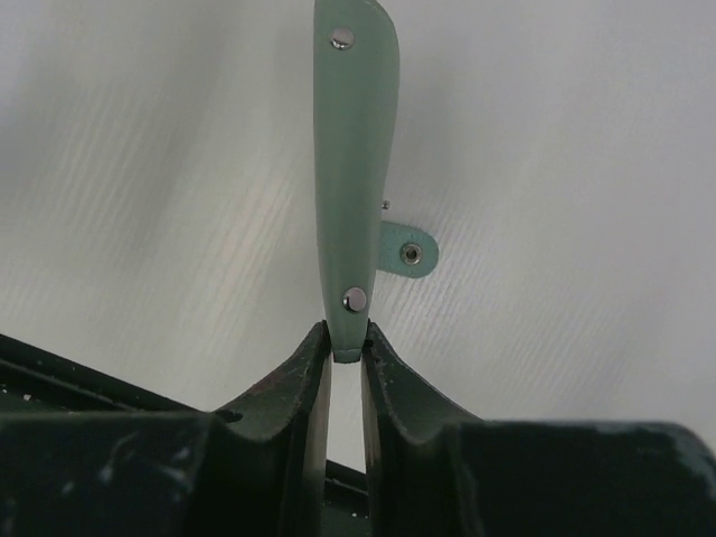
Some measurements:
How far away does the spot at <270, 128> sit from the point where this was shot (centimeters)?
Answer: 19.1
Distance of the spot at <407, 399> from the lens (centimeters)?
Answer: 8.4
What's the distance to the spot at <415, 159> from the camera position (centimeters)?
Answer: 19.7
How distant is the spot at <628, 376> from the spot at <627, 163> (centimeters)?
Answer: 10.7
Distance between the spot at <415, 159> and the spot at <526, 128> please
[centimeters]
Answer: 5.3
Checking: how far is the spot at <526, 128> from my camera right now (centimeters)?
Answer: 19.8
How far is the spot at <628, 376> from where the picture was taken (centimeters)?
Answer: 22.3
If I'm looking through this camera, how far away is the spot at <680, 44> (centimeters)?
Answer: 19.6
